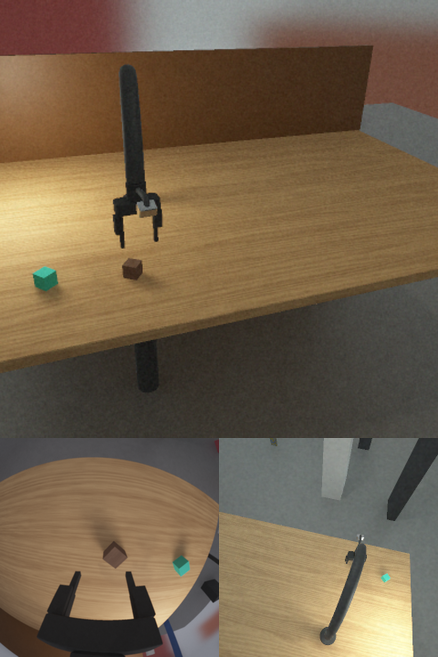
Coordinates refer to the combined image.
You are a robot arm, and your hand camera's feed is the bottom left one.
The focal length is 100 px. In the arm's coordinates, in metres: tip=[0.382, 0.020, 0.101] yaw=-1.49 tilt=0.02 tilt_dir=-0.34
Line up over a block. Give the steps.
Block: at (114, 555)
Spot straight below the gripper: (104, 552)
Gap right in the picture ≈ 0.022 m
Gap up in the picture ≈ 0.012 m, ignoring height (the point only appears below the landing spot because of the viewpoint)
Picture right, in the arm's axes = (cos(yaw), sin(yaw)) = (cos(-1.49), sin(-1.49)) = (0.081, -0.997)
Picture up, in the arm's axes = (-sin(yaw), cos(yaw)) = (0.997, 0.081)
Move = gap right * picture right + gap up * picture up = 0.022 * (0.081, -0.997) + 0.012 * (0.997, 0.081) = (0.014, -0.021) m
Goal = tip + move = (0.382, 0.020) + (0.014, -0.021) = (0.396, -0.001) m
Length of the move = sqrt(0.014^2 + (-0.021)^2) = 0.025 m
Lined up before moving (within 0.02 m)? 0.025 >= 0.02, so no
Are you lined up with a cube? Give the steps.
Cube: at (181, 565)
Spot straight below the gripper: (104, 552)
Gap right in the picture ≈ 0.212 m
Gap up in the picture ≈ -0.028 m
Picture right, in the arm's axes = (cos(yaw), sin(yaw)) = (cos(-1.49), sin(-1.49)) = (0.081, -0.997)
Picture up, in the arm's axes = (-sin(yaw), cos(yaw)) = (0.997, 0.081)
Move = gap right * picture right + gap up * picture up = 0.212 * (0.081, -0.997) + (-0.028) * (0.997, 0.081) = (-0.011, -0.214) m
Goal = tip + move = (0.382, 0.020) + (-0.011, -0.214) = (0.371, -0.194) m
Length of the move = sqrt((-0.011)^2 + (-0.214)^2) = 0.214 m
Lined up (within 0.02 m)? 0.214 >= 0.02, so no
